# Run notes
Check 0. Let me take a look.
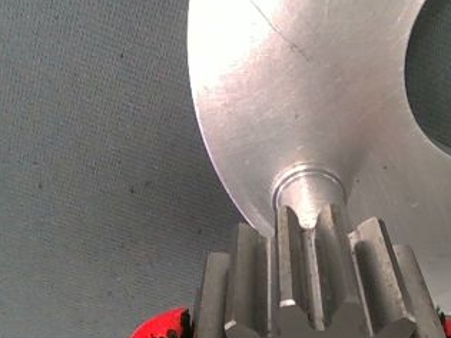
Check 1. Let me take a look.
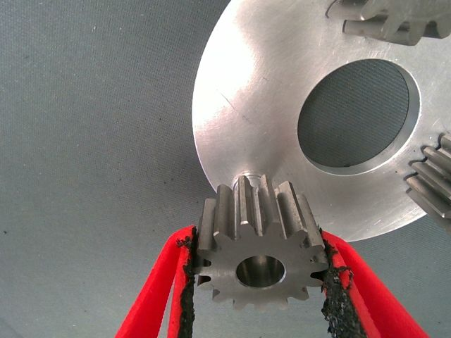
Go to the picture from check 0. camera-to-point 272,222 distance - 5.3 inches
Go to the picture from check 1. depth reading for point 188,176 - 5.3 inches
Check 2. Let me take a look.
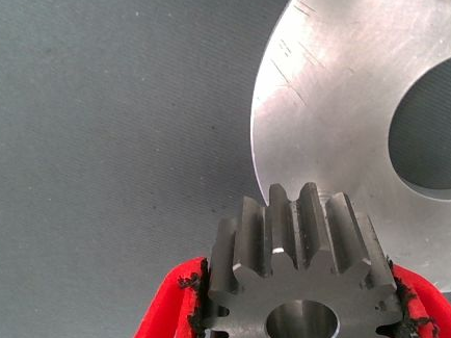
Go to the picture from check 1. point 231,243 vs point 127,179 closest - point 231,243
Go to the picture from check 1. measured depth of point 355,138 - 5.0 inches
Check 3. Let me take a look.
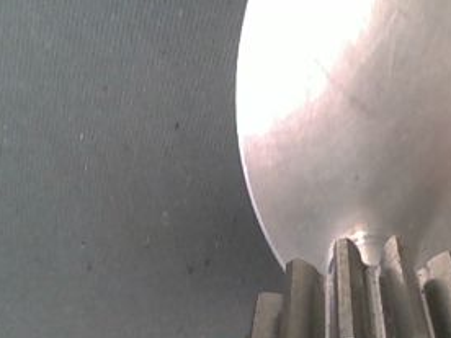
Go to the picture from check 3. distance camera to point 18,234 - 5.5 inches
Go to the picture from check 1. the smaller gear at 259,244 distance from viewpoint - 3.1 inches
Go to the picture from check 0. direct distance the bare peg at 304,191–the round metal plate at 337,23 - 1.4 inches
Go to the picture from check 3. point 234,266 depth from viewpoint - 5.4 inches
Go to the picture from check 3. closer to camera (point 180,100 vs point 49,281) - point 180,100
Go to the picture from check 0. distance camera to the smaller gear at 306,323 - 2.9 inches
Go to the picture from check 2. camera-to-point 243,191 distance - 5.7 inches
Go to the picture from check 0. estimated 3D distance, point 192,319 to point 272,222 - 1.9 inches
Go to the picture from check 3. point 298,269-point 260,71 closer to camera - point 298,269
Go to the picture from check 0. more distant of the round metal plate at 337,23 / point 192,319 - the round metal plate at 337,23
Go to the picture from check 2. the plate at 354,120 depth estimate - 5.0 inches
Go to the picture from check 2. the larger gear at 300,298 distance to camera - 3.1 inches
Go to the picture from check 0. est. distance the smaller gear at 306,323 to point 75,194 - 3.1 inches
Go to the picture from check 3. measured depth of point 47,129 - 5.1 inches
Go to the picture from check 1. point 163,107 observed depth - 4.6 inches
